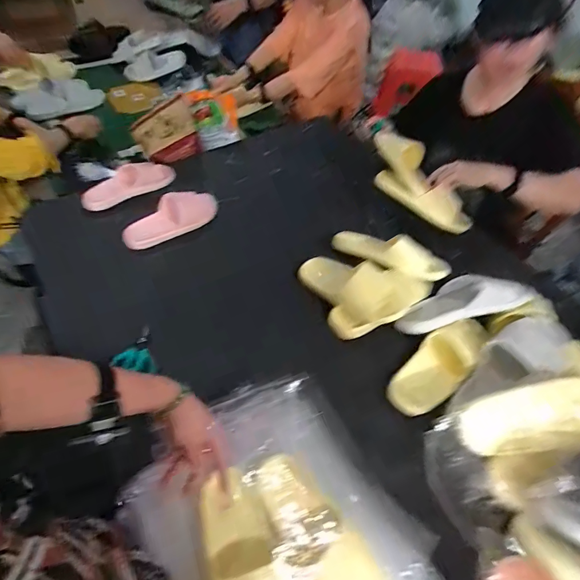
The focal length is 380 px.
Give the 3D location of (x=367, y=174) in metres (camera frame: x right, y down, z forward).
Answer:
(0.210, -0.312, 1.027)

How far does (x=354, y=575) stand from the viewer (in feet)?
1.702

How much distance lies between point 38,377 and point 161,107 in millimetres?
846

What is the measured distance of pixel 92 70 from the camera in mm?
1583

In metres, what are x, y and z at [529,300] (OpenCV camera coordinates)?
(0.481, 0.020, 0.777)

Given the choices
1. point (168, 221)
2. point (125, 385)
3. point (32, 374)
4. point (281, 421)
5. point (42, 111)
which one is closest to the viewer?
point (32, 374)

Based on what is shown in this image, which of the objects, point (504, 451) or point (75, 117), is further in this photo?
point (75, 117)

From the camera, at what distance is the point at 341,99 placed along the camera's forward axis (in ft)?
5.024

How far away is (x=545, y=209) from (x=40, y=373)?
1061 millimetres

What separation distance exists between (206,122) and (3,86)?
3.455 feet

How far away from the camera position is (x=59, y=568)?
0.232 m

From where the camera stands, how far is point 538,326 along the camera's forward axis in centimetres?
76.0

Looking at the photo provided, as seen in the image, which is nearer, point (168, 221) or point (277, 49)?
point (168, 221)

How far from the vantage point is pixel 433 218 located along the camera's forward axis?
92.6 centimetres

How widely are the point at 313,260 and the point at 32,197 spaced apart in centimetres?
95.9

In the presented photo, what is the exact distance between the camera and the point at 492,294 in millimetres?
767

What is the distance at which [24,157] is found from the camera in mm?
985

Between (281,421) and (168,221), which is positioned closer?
(281,421)

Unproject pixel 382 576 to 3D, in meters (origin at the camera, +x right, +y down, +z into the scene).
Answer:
(0.123, 0.384, 0.518)

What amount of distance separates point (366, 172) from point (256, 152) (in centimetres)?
33.6

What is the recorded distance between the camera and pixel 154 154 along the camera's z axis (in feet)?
3.597

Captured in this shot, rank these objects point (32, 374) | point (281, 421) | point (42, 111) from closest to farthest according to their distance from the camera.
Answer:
point (32, 374) < point (281, 421) < point (42, 111)

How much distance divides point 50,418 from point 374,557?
46.0 centimetres
